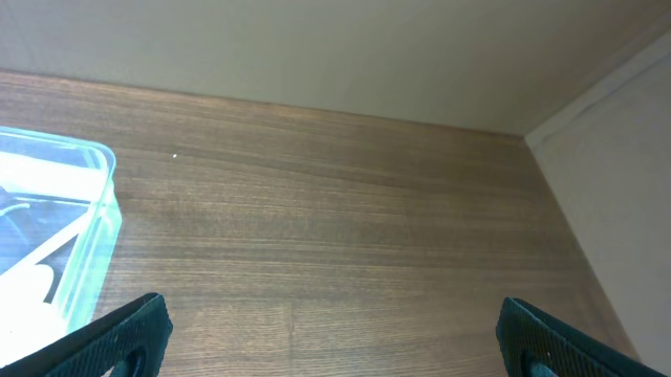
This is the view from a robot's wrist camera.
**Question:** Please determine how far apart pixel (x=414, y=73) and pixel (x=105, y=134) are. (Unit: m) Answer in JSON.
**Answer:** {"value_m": 0.407}

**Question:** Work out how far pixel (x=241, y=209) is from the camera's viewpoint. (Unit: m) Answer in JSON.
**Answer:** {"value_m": 0.399}

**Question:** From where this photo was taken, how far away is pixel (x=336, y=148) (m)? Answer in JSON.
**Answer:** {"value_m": 0.496}

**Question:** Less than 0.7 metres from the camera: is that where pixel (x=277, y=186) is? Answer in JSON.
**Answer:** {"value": true}

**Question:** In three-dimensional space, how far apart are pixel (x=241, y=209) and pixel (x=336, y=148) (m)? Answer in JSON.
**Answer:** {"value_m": 0.170}

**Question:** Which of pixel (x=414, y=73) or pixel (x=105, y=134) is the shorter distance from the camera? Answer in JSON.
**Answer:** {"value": "pixel (x=105, y=134)"}

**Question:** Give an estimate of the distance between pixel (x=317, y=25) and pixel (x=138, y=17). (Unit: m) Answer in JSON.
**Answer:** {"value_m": 0.194}

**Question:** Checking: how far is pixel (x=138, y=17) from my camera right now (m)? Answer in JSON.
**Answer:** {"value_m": 0.362}

